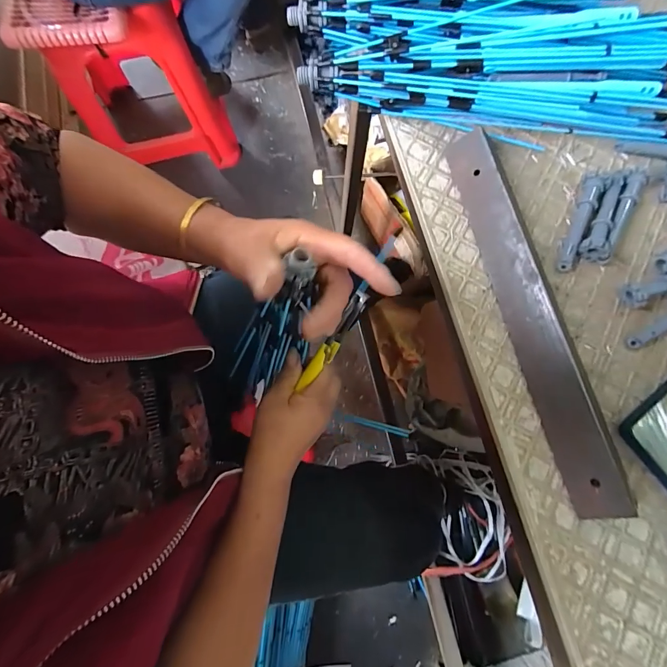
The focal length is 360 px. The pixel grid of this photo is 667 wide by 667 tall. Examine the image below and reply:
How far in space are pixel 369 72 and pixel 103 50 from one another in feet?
2.75

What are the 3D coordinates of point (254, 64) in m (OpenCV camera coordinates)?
(-0.302, -1.028, 1.321)

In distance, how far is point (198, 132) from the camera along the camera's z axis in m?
1.05

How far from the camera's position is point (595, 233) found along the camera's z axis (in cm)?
30.1

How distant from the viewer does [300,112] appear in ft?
4.39

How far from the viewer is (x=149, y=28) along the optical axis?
762mm

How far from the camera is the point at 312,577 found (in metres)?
0.44

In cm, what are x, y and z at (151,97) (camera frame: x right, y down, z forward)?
(-67.0, -86.8, 127.4)

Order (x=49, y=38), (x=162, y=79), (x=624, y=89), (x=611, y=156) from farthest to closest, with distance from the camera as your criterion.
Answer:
1. (x=162, y=79)
2. (x=49, y=38)
3. (x=611, y=156)
4. (x=624, y=89)

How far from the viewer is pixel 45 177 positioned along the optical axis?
27.0cm

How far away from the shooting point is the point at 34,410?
0.18 meters

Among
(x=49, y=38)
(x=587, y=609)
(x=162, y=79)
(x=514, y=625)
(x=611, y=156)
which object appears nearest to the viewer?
(x=587, y=609)

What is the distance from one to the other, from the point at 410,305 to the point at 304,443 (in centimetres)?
88.6

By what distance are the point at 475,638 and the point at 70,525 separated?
1107mm

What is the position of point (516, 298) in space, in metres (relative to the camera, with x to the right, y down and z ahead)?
(0.148, -0.029, 0.292)

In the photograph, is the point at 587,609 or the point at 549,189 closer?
the point at 587,609

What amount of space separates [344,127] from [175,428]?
1.09 meters

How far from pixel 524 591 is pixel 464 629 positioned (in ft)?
0.59

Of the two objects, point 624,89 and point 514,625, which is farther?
point 514,625

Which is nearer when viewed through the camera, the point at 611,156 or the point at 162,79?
the point at 611,156

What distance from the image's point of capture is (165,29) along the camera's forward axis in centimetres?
79.1

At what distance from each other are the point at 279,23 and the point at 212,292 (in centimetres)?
115.4

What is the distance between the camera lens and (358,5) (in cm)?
30.8
